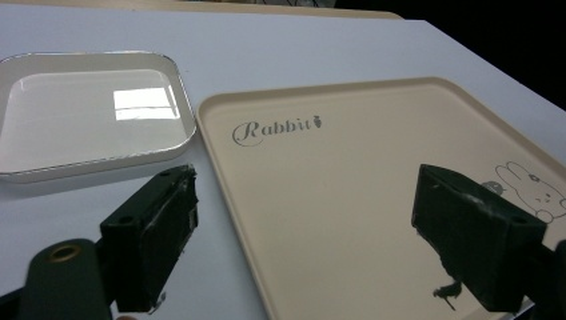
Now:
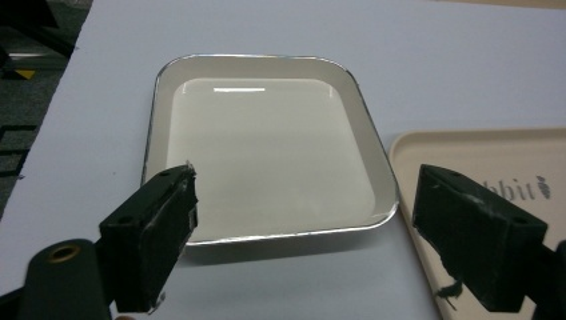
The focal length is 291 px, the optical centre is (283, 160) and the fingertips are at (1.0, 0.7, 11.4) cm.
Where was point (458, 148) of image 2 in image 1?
[258, 104]
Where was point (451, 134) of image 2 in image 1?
[251, 94]
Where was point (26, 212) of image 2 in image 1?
out of view
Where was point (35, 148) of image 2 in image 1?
out of view
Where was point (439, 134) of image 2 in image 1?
[241, 94]
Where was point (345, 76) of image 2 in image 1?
[168, 63]
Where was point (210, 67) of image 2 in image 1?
[48, 64]
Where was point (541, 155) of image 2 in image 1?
[319, 103]
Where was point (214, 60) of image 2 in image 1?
[52, 58]
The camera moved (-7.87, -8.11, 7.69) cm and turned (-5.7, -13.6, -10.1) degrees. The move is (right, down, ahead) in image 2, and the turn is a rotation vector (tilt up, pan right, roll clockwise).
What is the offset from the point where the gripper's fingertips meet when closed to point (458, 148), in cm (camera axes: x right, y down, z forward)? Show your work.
In image 1: (258, 104)
Lens distortion: small
Without the rotation = (258, 104) rotated by (5.7, 13.6, 10.1) degrees = (341, 75)
Parallax in x = 341 - 458 = -117 px
Pixels from centre = 341 - 283 = 58 px
Depth = (focal length × move right - pixels from centre × move ahead) / parallax = (291 × (-7.87) - 58 × 7.69) / (-117) = (-2290.17 - 446.02) / (-117) = -2736.19 / (-117) = 23.4 cm
Right of the camera = (x - centre x) × depth / focal length = (458 - 283) × 23.4 / 291 = 14.1 cm
Down from the camera = (y - centre y) × depth / focal length = (148 - 160) × 23.4 / 291 = -1.0 cm
Offset = (right, down, depth) - fingertips = (14.1, -1.0, 23.4) - (1.0, 0.7, 11.4) = (13.1, -1.7, 12.0) cm
Between the fingers? no
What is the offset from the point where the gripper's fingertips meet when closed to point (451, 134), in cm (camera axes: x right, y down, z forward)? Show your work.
In image 1: (251, 94)
Lens distortion: small
Without the rotation = (251, 94) rotated by (5.7, 13.6, 10.1) degrees = (335, 64)
Parallax in x = 335 - 451 = -116 px
Pixels from centre = 335 - 283 = 52 px
Depth = (focal length × move right - pixels from centre × move ahead) / parallax = (291 × (-7.87) - 52 × 7.69) / (-116) = (-2290.17 - 399.88) / (-116) = -2690.05 / (-116) = 23.2 cm
Right of the camera ≈ 13.6 cm
Down from the camera ≈ -2.1 cm
Offset = (right, down, depth) - fingertips = (13.6, -2.1, 23.2) - (1.0, 0.7, 11.4) = (12.6, -2.8, 11.8) cm
Between the fingers? no
